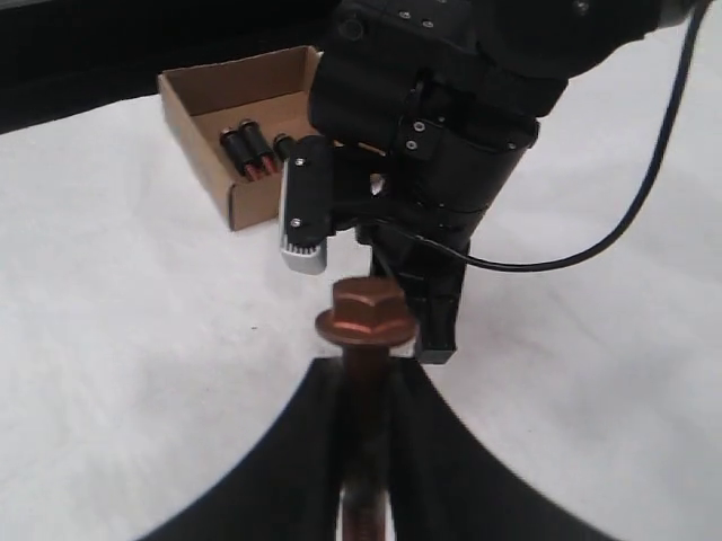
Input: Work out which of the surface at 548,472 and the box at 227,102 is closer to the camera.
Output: surface at 548,472
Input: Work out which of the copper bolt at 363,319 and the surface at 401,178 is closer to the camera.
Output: copper bolt at 363,319
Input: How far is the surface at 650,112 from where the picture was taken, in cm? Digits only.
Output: 64.5
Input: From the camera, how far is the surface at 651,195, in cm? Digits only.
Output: 55.3
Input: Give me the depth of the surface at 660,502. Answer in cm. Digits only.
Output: 36.1
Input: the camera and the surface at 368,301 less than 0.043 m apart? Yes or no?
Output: no
